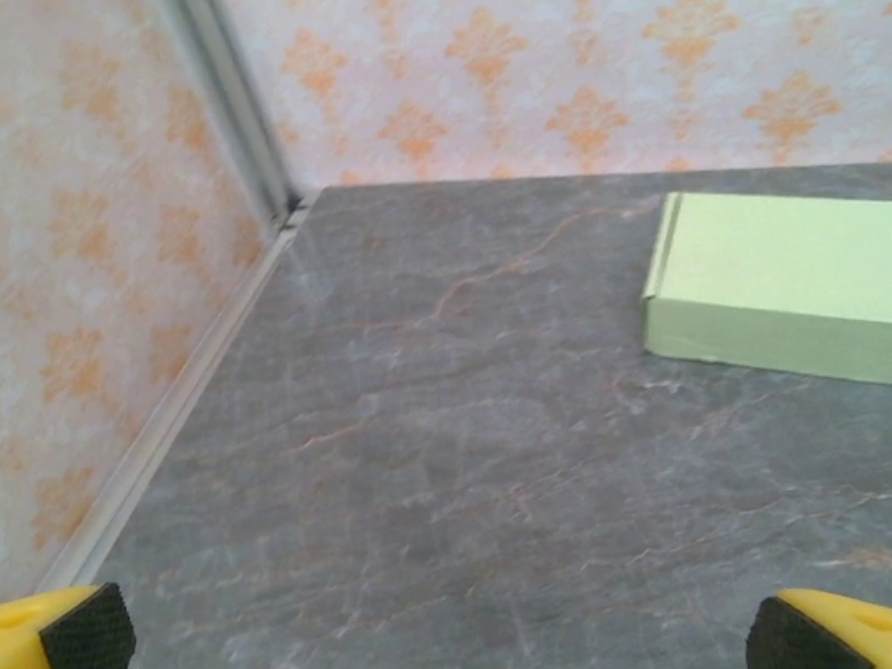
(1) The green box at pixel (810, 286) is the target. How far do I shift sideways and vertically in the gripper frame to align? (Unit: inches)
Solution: right by 7.5 inches; down by 1.1 inches
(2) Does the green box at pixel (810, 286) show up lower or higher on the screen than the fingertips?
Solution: higher
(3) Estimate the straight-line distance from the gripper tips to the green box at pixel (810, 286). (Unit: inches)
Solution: 12.5 inches
